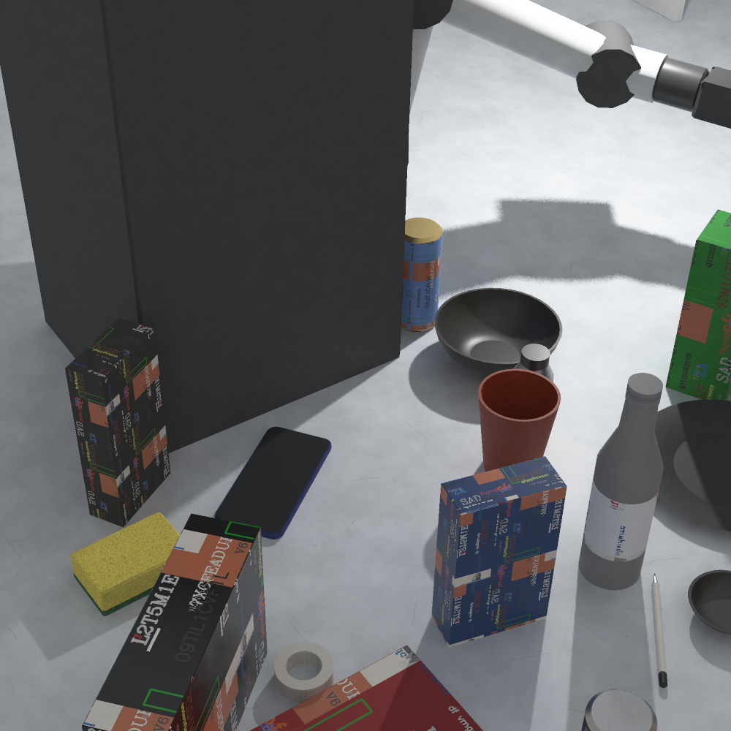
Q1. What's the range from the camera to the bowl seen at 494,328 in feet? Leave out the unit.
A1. 5.0

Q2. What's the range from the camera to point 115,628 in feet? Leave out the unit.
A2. 3.8

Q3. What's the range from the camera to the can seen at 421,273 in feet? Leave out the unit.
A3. 4.8

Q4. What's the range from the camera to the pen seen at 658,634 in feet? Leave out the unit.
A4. 3.8

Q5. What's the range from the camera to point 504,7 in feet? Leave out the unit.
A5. 4.7

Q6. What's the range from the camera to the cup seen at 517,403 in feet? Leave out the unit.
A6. 4.4

